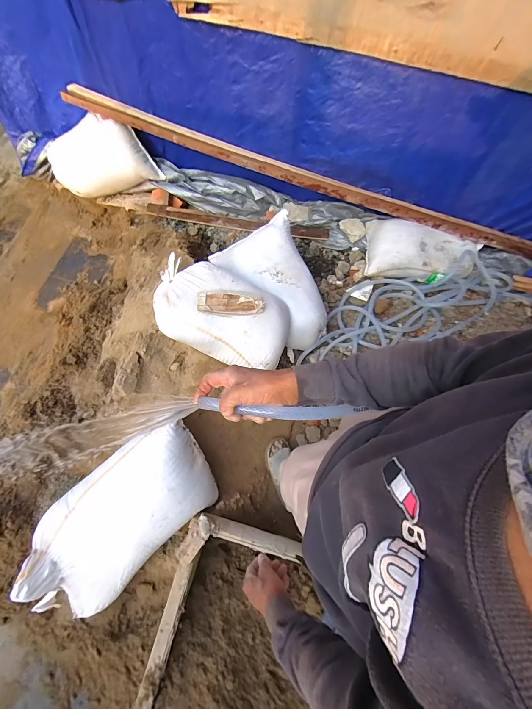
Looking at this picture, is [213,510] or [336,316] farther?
[336,316]

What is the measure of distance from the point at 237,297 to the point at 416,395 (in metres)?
0.770

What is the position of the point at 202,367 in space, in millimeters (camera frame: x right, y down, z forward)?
(-250, 52, 1157)

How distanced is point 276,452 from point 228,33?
157.0 cm

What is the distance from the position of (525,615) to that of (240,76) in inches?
64.12

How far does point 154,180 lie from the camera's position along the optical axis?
1.583 meters

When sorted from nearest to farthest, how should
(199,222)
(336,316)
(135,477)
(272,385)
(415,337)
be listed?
1. (272,385)
2. (135,477)
3. (415,337)
4. (336,316)
5. (199,222)

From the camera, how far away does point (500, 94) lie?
1.036 m

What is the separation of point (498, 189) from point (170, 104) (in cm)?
151.5

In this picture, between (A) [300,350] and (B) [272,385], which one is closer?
(B) [272,385]

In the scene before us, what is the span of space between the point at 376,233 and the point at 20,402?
5.746 feet

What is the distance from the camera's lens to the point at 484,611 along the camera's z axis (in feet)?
0.449

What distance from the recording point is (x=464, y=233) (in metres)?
1.456

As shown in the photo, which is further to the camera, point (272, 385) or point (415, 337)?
point (415, 337)

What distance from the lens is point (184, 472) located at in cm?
92.5

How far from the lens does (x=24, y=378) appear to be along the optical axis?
1.430 metres

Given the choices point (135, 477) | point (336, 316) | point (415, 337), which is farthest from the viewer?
point (336, 316)

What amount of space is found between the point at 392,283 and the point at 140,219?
4.411 ft

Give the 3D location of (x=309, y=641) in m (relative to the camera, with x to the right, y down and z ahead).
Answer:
(0.058, 0.379, 0.390)

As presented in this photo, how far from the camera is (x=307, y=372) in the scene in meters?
0.405

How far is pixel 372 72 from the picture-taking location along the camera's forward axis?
1068mm

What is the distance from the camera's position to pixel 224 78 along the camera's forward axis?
1.196 metres

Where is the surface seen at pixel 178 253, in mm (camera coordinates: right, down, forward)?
(-408, -475, 1383)
